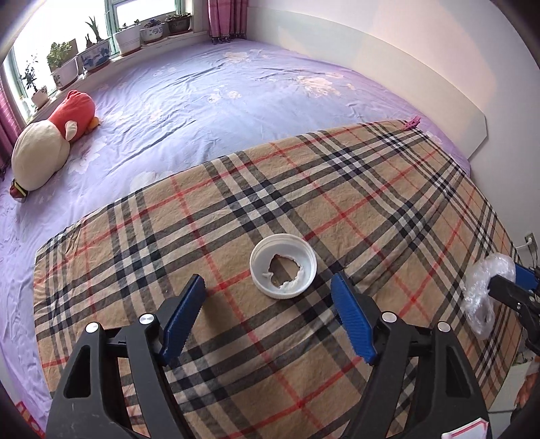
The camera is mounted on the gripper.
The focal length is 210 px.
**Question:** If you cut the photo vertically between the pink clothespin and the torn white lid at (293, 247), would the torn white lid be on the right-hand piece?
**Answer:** no

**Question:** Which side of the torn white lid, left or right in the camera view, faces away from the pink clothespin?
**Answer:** left

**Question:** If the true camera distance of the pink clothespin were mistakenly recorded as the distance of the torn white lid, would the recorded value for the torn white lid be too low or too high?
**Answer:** too high

